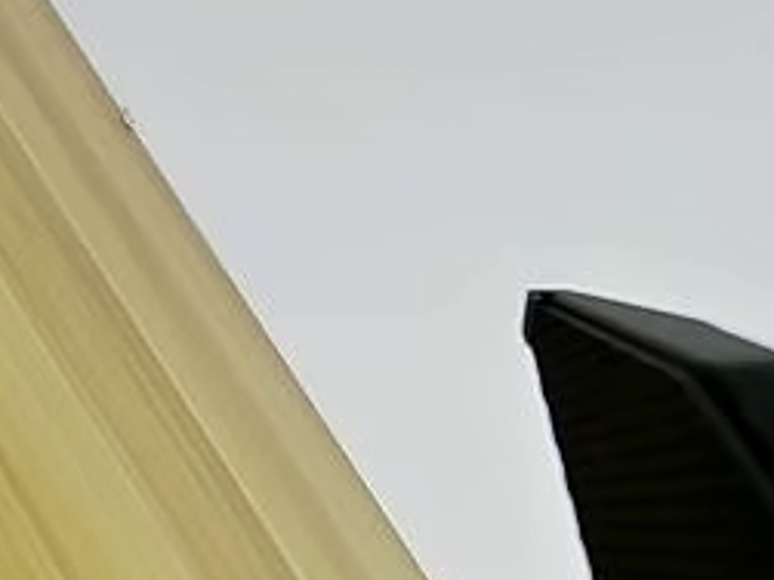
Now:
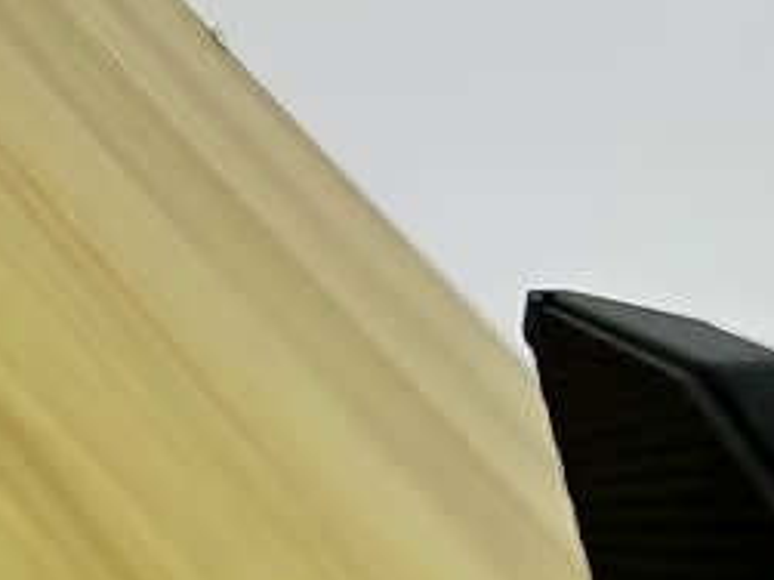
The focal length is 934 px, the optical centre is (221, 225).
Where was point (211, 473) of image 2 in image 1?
out of view
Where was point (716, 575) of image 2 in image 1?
on the gripper
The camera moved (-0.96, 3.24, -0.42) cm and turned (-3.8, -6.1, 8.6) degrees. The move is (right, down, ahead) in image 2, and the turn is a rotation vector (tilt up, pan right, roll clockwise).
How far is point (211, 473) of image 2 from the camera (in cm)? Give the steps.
Same point in image 1: out of view, so can't triangulate
Depth ≈ 32.3 cm
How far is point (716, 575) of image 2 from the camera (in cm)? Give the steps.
Same point in image 1: it moves with the camera, so can't triangulate
Depth ≈ 6.6 cm
